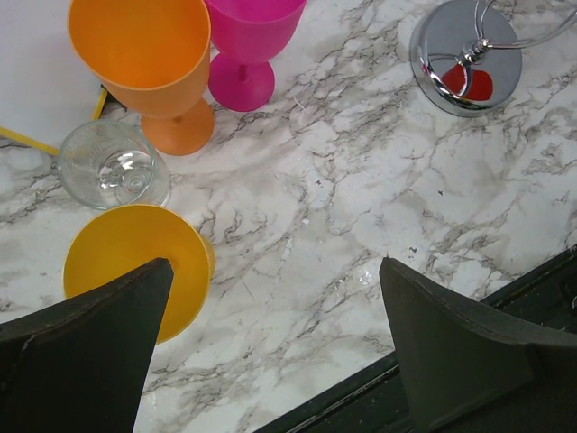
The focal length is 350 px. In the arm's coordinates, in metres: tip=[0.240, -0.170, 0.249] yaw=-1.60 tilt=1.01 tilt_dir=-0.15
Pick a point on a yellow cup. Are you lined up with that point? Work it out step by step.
Yellow cup: pixel (131, 234)
Spot straight below the gripper: (243, 265)
Gap right in the picture ≈ -0.081 m
Gap up in the picture ≈ 0.019 m
Picture right, in the arm's axes = (cos(yaw), sin(yaw)) = (cos(-1.60), sin(-1.60)) = (-0.029, -1.000)
Picture up, in the arm's axes = (-sin(yaw), cos(yaw)) = (1.000, -0.029)
Move = gap right * picture right + gap up * picture up = -0.081 * (-0.029, -1.000) + 0.019 * (1.000, -0.029) = (0.021, 0.080) m
Target = tip + move = (0.240, -0.170) + (0.021, 0.080) = (0.261, -0.090) m
Distance to move = sqrt(0.021^2 + 0.080^2) = 0.083 m
Lined up (within 0.02 m)? 0.083 >= 0.02, so no
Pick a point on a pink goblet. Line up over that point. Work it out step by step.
Pink goblet: pixel (253, 31)
Spot straight below the gripper: (243, 265)
Gap right in the picture ≈ -0.006 m, ignoring height (the point only appears right of the landing spot because of the viewpoint)
Gap up in the picture ≈ 0.159 m
Picture right, in the arm's axes = (cos(yaw), sin(yaw)) = (cos(-1.60), sin(-1.60)) = (-0.029, -1.000)
Picture up, in the arm's axes = (-sin(yaw), cos(yaw)) = (1.000, -0.029)
Move = gap right * picture right + gap up * picture up = -0.006 * (-0.029, -1.000) + 0.159 * (1.000, -0.029) = (0.159, 0.001) m
Target = tip + move = (0.240, -0.170) + (0.159, 0.001) = (0.399, -0.169) m
Distance to move = sqrt(0.159^2 + 0.001^2) = 0.159 m
Already lined up (within 0.02 m)? 0.159 >= 0.02, so no
